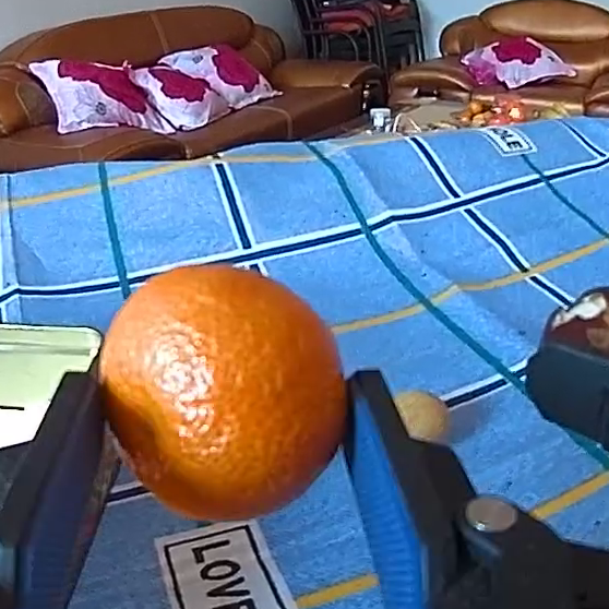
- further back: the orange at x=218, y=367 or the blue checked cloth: The blue checked cloth.
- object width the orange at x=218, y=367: 4.0 centimeters.
